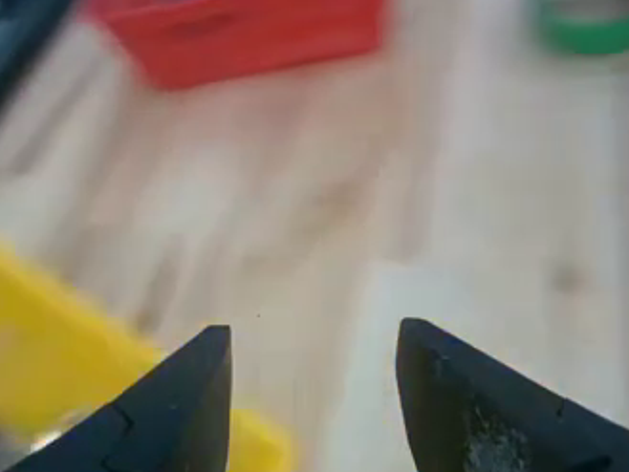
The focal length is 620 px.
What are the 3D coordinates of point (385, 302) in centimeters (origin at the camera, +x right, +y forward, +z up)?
(2.6, 23.6, -2.5)

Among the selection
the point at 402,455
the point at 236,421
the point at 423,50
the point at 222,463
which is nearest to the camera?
the point at 222,463

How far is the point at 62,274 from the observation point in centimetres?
26.9

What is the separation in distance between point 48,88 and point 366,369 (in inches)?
9.98

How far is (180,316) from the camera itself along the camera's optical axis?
247 mm

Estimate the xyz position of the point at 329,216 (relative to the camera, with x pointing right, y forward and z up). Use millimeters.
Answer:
(6, 263, 8)

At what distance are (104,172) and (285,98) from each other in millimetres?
98

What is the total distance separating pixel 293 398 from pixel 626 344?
11.3 centimetres

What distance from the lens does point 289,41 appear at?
30.5 cm

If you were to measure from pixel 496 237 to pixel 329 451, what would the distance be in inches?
4.07

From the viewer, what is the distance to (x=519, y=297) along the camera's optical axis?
0.228 meters

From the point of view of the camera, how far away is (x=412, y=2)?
33.9 centimetres

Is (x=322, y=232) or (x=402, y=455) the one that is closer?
(x=402, y=455)

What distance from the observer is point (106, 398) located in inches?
8.89

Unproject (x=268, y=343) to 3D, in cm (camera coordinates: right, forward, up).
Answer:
(-1.8, 23.4, -4.0)

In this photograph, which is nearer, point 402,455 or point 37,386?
point 402,455

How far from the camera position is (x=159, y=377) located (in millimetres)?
79

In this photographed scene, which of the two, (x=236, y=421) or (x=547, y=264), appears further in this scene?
(x=547, y=264)

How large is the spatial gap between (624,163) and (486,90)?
0.223 ft

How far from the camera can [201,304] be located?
0.814ft

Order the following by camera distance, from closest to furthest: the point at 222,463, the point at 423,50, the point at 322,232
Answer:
1. the point at 222,463
2. the point at 322,232
3. the point at 423,50

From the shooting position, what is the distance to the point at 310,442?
0.687ft

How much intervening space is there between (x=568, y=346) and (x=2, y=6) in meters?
0.446
